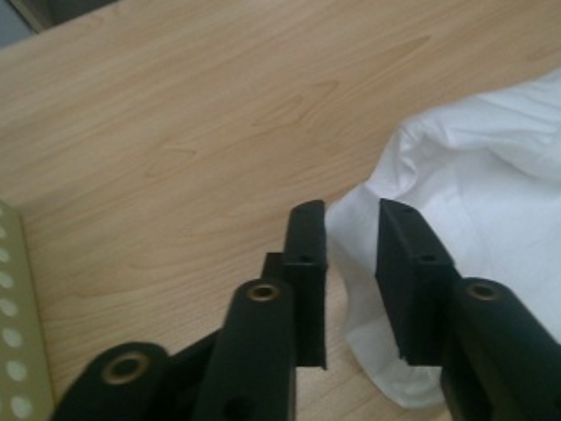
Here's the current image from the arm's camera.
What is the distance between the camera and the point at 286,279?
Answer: 7.8 cm
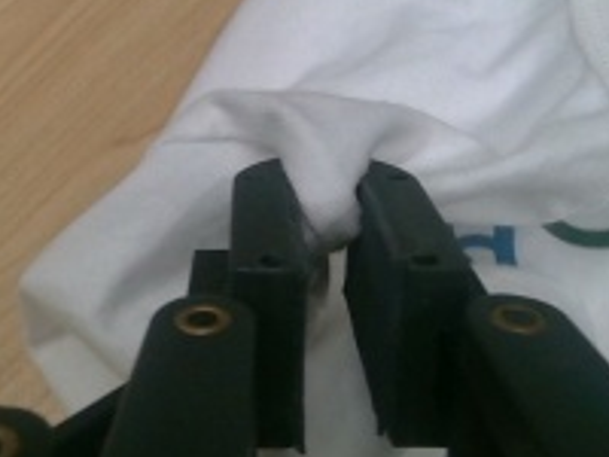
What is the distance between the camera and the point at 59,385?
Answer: 11.7 cm
